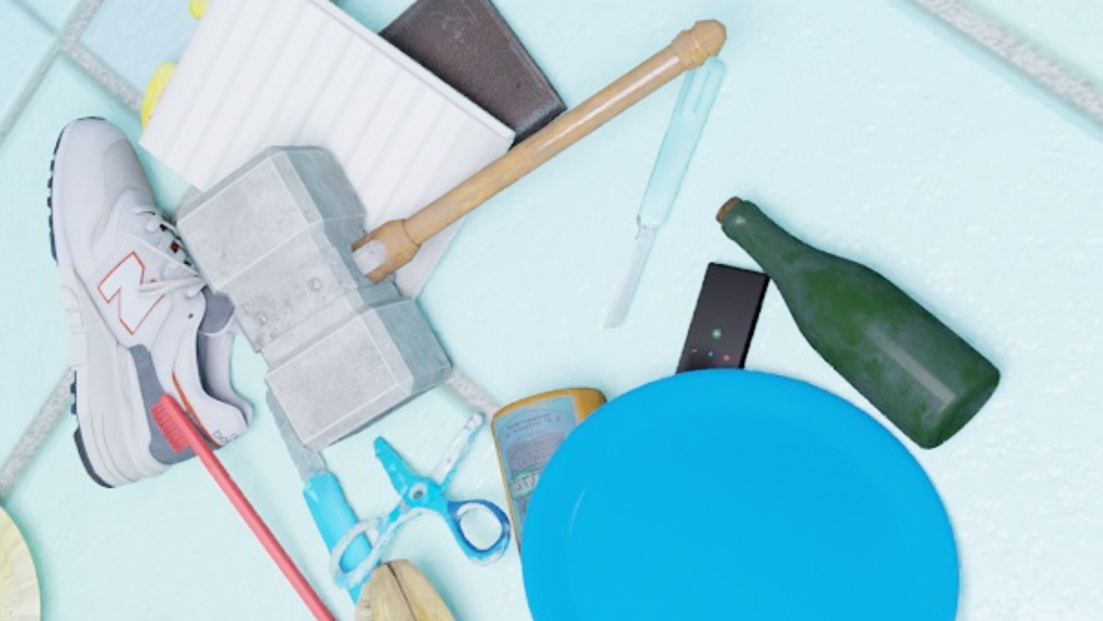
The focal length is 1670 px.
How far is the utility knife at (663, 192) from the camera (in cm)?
95.5
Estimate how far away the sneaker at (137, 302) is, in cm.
107.0
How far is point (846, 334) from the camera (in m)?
0.859
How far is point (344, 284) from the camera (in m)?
0.898
